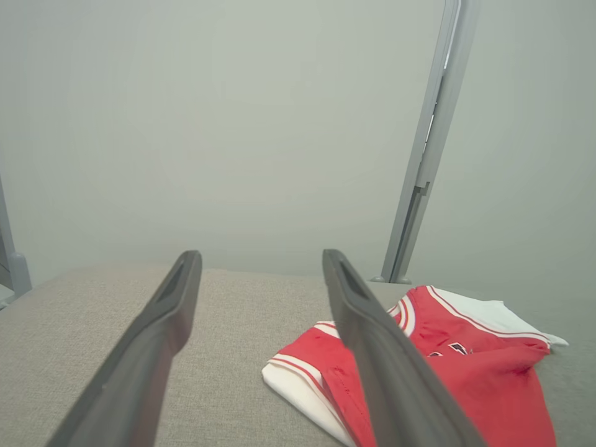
**Question:** Please tell me the depth of the garment located at column 487, row 385 as seen from the camera. [cm]
**Answer:** 26.0 centimeters

**Question:** What distance separates point column 507, row 94 from the camera? [cm]
**Answer:** 72.7 centimeters

**Question:** From where this photo was taken, how far away is point column 459, row 144? [cm]
**Answer:** 75.3 centimeters

**Question:** Depth reading at point column 74, row 156? [cm]
**Answer:** 64.0 centimeters

**Question:** From this vantage point, how far off is point column 272, row 429? [cm]
**Answer:** 23.1 centimeters

**Question:** Now find how far the garment located at column 487, row 385 is from point column 581, row 146. [cm]
**Answer:** 80.3 centimeters

**Question:** Point column 581, row 146 vs point column 32, row 179: is the first one nearer the camera? (Y/N)
**Answer:** N

**Question:** Along the viewing direction, how far away is point column 126, row 88? [cm]
**Answer:** 61.5 centimeters

